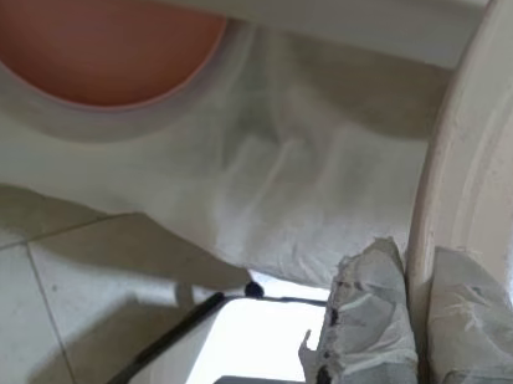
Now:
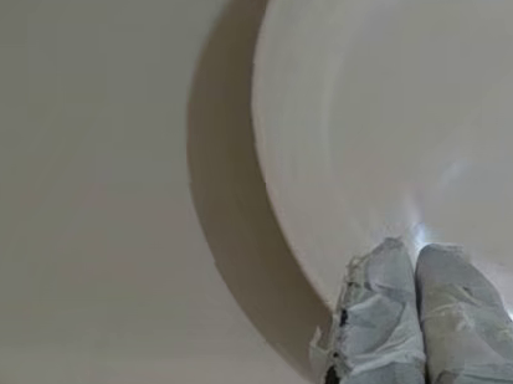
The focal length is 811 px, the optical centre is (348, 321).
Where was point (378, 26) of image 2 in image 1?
out of view
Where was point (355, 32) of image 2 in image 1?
out of view
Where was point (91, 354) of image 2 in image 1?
out of view
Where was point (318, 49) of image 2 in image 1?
out of view
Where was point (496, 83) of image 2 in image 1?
out of view
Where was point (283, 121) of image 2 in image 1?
out of view
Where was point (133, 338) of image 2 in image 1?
out of view
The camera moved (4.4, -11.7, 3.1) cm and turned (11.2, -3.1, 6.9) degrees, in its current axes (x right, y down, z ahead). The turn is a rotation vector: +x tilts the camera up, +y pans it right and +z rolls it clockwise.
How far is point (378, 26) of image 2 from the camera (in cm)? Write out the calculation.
Same point in image 1: out of view, so can't triangulate
Depth by eye ~ 28.3 cm
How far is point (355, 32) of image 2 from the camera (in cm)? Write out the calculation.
Same point in image 1: out of view, so can't triangulate
Depth by eye ~ 27.9 cm
